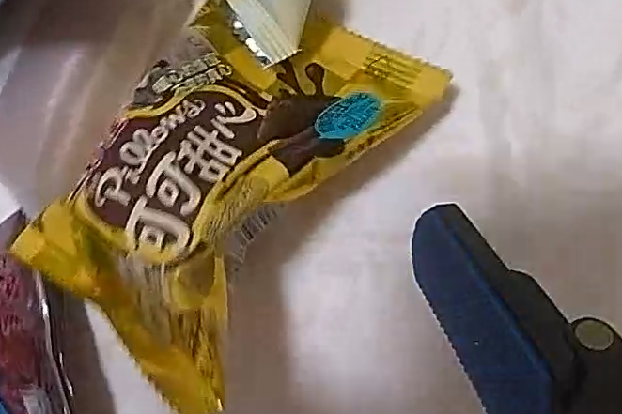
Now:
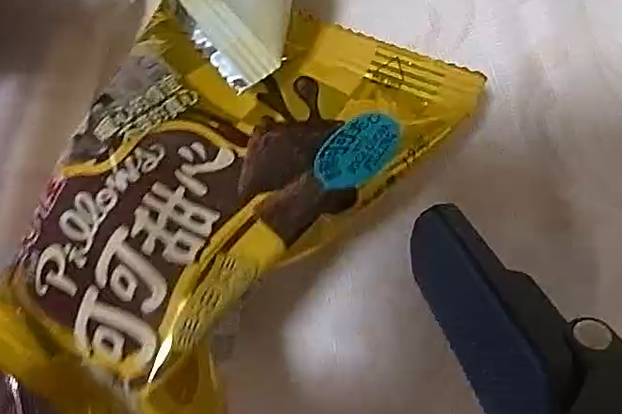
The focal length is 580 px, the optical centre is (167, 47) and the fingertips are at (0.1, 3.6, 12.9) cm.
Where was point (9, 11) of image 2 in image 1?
out of view
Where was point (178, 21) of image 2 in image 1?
[221, 12]
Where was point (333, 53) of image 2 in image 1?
[337, 48]
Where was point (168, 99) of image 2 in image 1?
[210, 69]
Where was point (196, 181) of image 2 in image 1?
[226, 128]
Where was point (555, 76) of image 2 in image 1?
[512, 81]
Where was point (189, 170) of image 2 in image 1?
[222, 120]
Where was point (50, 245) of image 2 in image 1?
[110, 168]
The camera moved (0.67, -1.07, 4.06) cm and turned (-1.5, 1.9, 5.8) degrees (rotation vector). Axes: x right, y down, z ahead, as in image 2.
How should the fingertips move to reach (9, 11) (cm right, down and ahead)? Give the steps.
In image 1: out of view, so can't triangulate
Depth by eye ≈ 15.9 cm
Right of the camera ≈ -4.5 cm
Down from the camera ≈ -1.0 cm
Offset = (right, down, depth) - fingertips = (-4.5, -1.0, 15.9) - (0.1, 3.6, 12.9) = (-4.6, -4.6, 3.0) cm
Is that point where the fingertips would close? no
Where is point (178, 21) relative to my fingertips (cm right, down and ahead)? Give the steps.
In image 1: (221, 12)
Lens distortion: small
Corrected for the turn = (221, 12) rotated by (1.5, -1.9, -5.8) degrees = (197, -7)
Parallax in y = -7 - 21 = -28 px
Pixels from centre = -7 - 47 = -54 px
Depth = (focal length · move down - pixels from centre · move ahead) / parallax = (580 · (-1.07) - (-54) · 4.06) / (-28) = (-620.6 - (-219.24)) / (-28) = -401.36 / (-28) = 14.3 cm
Right of the camera = (x - centre x) · depth / focal length = (178 - 167) · 14.3 / 580 = 0.3 cm
Down from the camera = (y - centre y) · depth / focal length = (21 - 47) · 14.3 / 580 = -0.6 cm
Offset = (right, down, depth) - fingertips = (0.3, -0.6, 14.3) - (0.1, 3.6, 12.9) = (0.2, -4.2, 1.4) cm
Is that point where the fingertips would close? no
